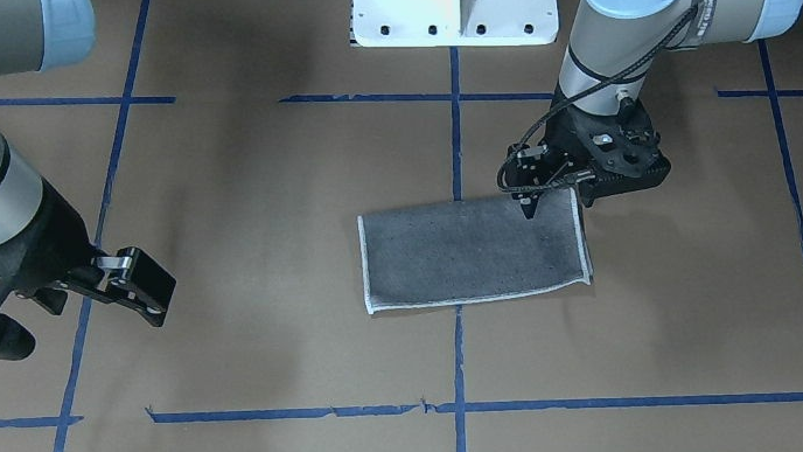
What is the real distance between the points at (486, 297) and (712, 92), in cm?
40.5
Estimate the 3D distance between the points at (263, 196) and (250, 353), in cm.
19.4
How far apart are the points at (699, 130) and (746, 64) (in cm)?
12.3
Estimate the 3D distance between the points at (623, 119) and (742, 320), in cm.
28.1
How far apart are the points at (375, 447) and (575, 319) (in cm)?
25.4
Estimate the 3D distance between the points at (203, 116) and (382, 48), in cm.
23.3
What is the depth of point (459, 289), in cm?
88.1
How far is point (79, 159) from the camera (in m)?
0.933
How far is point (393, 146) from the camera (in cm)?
96.3
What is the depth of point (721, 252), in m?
0.923
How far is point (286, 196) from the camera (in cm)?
92.7
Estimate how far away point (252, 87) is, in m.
0.988
